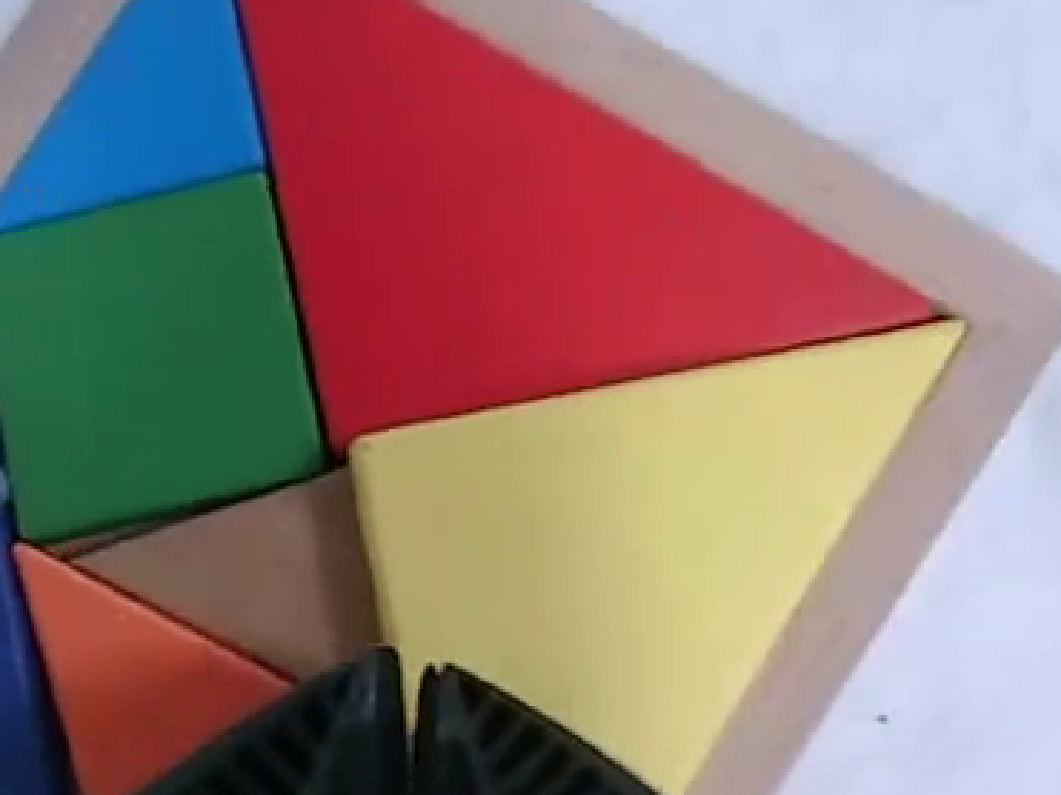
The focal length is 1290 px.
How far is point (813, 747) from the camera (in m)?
0.15
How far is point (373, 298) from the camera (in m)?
0.15
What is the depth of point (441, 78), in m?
0.15
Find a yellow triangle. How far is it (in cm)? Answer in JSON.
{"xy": [636, 550], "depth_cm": 14.4}
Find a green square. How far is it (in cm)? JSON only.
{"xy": [135, 347], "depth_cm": 15.1}
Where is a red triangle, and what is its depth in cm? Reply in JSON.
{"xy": [493, 221], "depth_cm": 15.0}
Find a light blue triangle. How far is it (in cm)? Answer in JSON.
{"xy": [135, 107], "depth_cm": 15.3}
